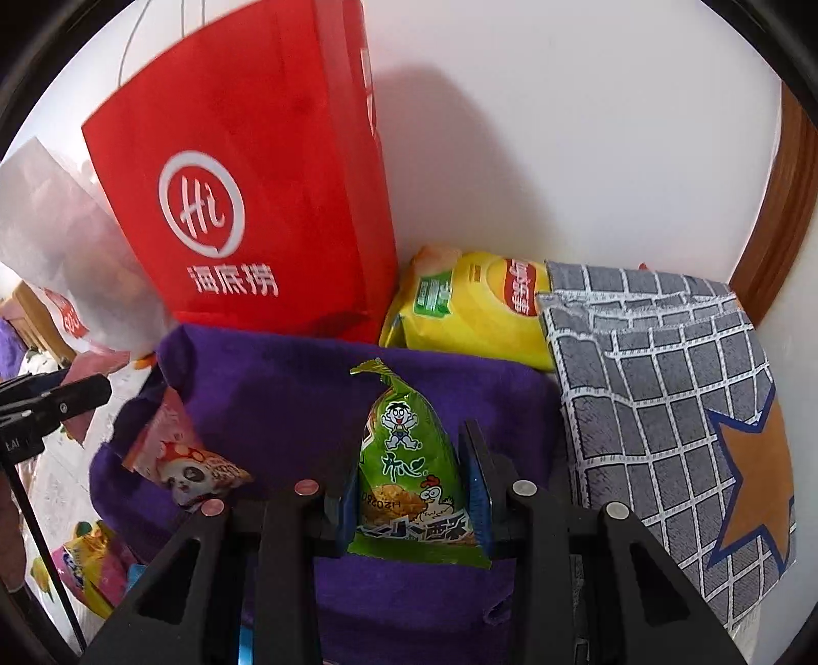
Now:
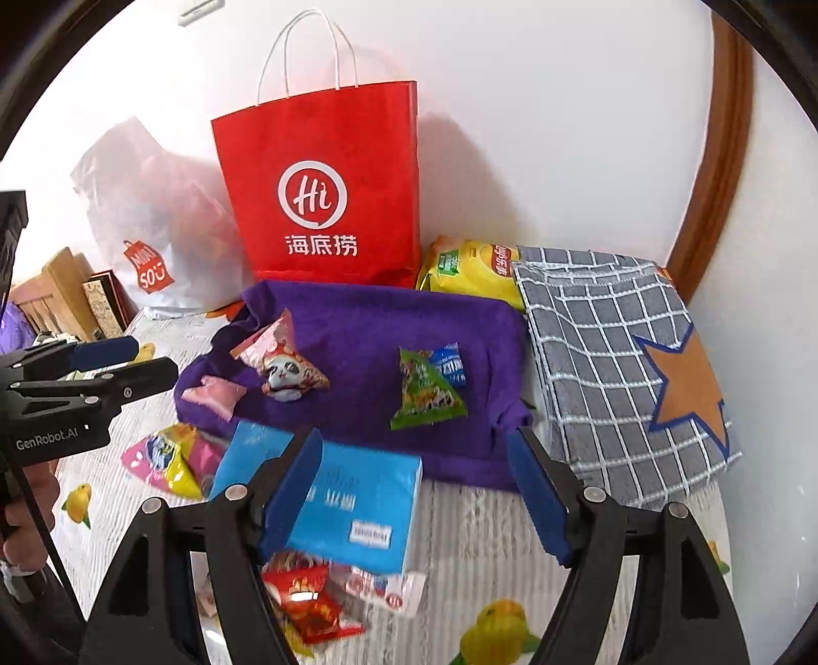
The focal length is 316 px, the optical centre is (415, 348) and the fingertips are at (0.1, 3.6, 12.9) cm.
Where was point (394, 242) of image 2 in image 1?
[329, 272]
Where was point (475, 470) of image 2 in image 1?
out of view
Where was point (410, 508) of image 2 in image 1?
out of view
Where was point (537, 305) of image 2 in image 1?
[583, 390]
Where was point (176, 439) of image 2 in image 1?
[85, 558]
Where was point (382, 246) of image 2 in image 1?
[311, 280]
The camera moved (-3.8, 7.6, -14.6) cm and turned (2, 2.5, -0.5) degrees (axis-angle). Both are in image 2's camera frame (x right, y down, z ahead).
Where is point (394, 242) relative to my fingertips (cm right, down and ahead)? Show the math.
In image 1: (329, 272)
Lens distortion: small
With the camera's turn undone = (329, 272) rotated by (-2, -2.5, 0.5) degrees = (315, 282)
Disparity in x = 315 - 394 = -79 px
Pixels from centre = 315 - 415 = -100 px
Depth = (focal length · move right - pixels from centre · move ahead) / disparity = (316 · (-3.8) - (-100) · (-14.6)) / (-79) = (-1200.8 - 1460) / (-79) = -2660.8 / (-79) = 33.7 cm
Right of the camera ≈ -2.3 cm
Down from the camera ≈ -11.7 cm
From the fingertips = (right, down, depth) - fingertips = (-2.3, -11.7, 33.7) - (0.1, 3.6, 12.9) = (-2.4, -15.3, 20.8) cm
Is that point where the fingertips would close? no
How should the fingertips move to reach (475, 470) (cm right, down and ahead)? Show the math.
In image 1: out of view, so can't triangulate
Depth ≈ 23.1 cm
Right of the camera ≈ 4.7 cm
Down from the camera ≈ 9.6 cm
From the fingertips = (right, down, depth) - fingertips = (4.7, 9.6, 23.1) - (0.1, 3.6, 12.9) = (4.6, 6.0, 10.2) cm
Is that point where the fingertips would close? no
